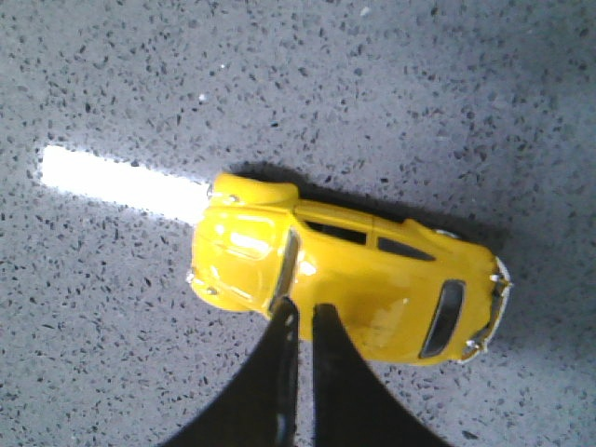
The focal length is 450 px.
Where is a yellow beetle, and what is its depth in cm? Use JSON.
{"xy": [419, 293], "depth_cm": 13.5}
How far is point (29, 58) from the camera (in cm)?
17.0
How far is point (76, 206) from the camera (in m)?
0.178
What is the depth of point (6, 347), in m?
0.192
